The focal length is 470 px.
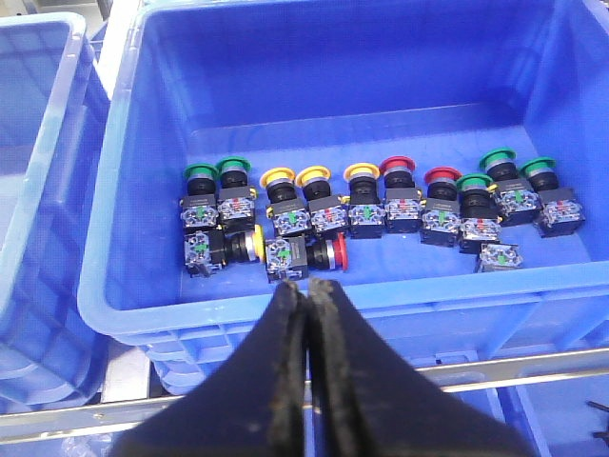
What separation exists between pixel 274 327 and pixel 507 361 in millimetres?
357

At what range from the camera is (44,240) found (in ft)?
1.080

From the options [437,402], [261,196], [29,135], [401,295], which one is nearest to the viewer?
[437,402]

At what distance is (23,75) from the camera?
1.570 feet

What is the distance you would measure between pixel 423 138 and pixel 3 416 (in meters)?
0.488

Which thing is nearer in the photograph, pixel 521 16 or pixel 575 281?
pixel 575 281

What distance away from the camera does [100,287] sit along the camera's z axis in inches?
10.98

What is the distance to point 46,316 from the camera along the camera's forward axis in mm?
332

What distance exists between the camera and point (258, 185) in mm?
515

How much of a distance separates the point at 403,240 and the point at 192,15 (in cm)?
29.9

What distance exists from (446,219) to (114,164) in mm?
299

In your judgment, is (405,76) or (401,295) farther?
(405,76)

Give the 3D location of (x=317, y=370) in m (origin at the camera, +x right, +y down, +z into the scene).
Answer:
(0.003, 0.034, 0.098)

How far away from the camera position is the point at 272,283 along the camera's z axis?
0.447 metres

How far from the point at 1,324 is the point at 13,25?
298mm

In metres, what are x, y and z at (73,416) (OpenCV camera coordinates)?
(-0.186, 0.168, 0.377)

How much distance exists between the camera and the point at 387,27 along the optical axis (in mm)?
479

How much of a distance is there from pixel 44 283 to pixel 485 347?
1.114ft

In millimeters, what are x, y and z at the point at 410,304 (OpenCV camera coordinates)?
(61, 56, 270)

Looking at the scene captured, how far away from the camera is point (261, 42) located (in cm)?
47.7

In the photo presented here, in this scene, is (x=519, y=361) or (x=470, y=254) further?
(x=470, y=254)

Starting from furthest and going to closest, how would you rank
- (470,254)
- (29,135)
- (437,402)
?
(29,135), (470,254), (437,402)

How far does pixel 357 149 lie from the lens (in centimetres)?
54.4
